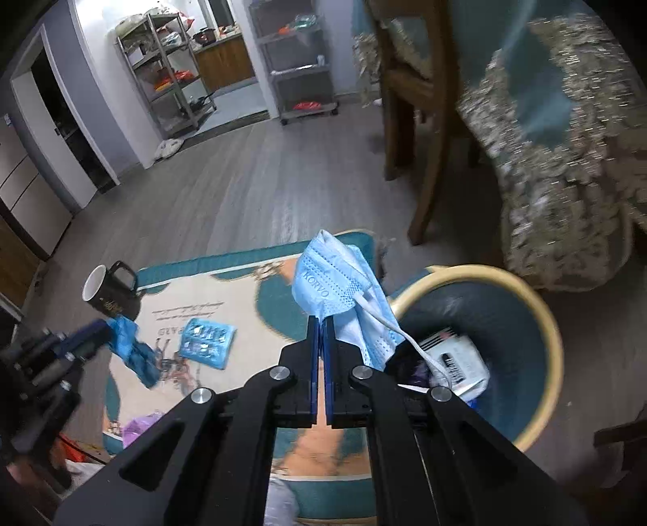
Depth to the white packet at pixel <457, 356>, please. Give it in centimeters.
36.8 cm
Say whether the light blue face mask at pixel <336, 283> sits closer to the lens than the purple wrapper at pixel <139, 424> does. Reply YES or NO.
YES
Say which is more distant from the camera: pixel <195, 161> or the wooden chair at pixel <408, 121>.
pixel <195, 161>
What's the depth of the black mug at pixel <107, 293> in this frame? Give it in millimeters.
330 mm
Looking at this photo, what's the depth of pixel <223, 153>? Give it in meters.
1.257 m
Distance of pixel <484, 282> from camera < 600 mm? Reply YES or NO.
YES
